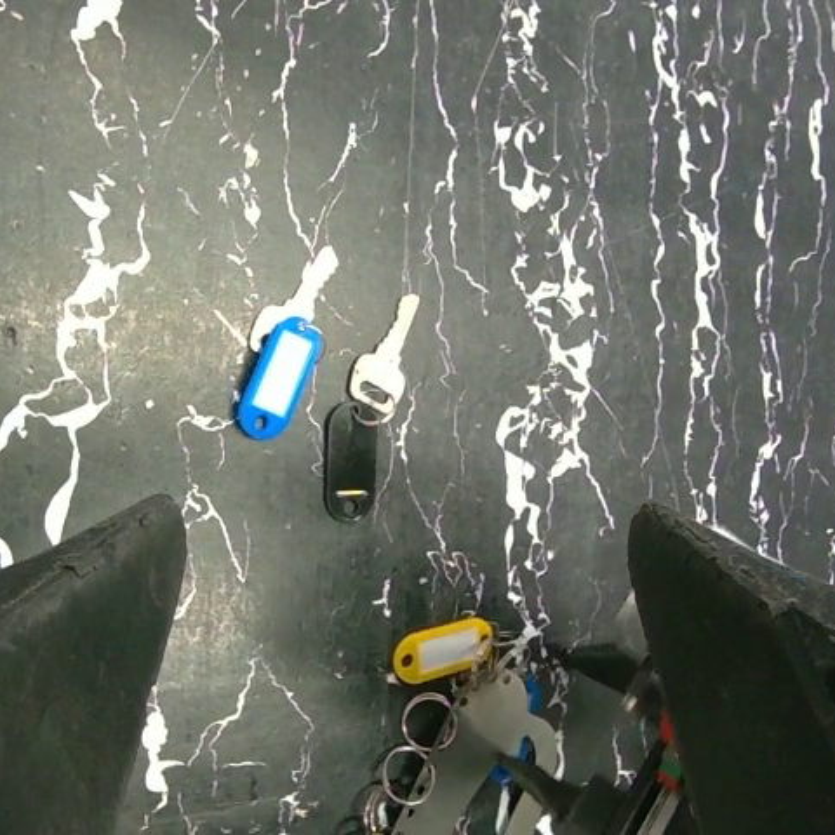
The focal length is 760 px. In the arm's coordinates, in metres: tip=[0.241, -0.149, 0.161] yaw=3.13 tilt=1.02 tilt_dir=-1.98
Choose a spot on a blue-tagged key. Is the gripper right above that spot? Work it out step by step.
Blue-tagged key: pixel (293, 343)
Spot straight below the gripper: (192, 480)
Gap right in the picture ≈ 0.033 m
Gap up in the picture ≈ 0.051 m
Picture right, in the arm's axes = (cos(yaw), sin(yaw)) = (cos(3.13), sin(3.13)) = (-1.000, 0.012)
Picture up, in the arm's axes = (-sin(yaw), cos(yaw)) = (-0.012, -1.000)
Move = gap right × picture right + gap up × picture up = 0.033 × (-1.000, 0.012) + 0.051 × (-0.012, -1.000) = (-0.034, -0.051) m
Goal = tip + move = (0.241, -0.149) + (-0.034, -0.051) = (0.207, -0.200) m
Length of the move = √((-0.034)² + (-0.051)²) = 0.061 m
Lined up (within 0.02 m)? 0.061 ≥ 0.02, so no
